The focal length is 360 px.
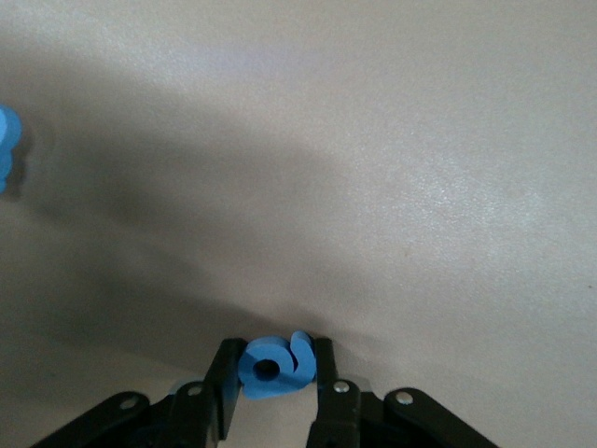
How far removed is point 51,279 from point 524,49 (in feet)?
0.711

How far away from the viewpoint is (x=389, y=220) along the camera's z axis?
14.9cm

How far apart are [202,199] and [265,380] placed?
7.9cm

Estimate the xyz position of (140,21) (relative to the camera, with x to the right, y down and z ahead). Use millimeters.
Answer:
(-63, -80, 141)

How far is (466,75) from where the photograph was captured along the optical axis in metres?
0.142

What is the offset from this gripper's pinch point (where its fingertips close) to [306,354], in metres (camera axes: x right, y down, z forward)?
(0.013, -0.007, -0.016)

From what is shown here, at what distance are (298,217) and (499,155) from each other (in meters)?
0.085

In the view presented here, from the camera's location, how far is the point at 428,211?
0.488 ft

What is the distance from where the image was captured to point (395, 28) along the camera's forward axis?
14.1 cm

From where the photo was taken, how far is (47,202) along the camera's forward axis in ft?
0.492

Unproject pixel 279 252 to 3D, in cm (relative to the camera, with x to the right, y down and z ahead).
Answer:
(-0.9, 1.1, 15.2)

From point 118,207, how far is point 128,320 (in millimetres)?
49

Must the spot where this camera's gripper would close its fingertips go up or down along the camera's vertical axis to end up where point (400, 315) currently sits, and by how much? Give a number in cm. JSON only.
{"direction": "up", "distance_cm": 2.1}

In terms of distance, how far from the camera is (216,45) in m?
0.142

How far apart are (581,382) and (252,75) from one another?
0.193 m

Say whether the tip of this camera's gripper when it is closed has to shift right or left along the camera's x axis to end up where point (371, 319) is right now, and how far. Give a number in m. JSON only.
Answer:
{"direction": "right", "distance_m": 0.041}

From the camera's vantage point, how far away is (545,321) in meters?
0.154

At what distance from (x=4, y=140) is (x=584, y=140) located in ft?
0.758

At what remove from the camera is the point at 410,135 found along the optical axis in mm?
145

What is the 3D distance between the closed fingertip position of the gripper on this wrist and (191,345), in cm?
3.8

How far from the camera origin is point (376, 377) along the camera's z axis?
15.8 centimetres

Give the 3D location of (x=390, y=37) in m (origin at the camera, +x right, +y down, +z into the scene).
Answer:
(0.035, -0.074, 0.141)
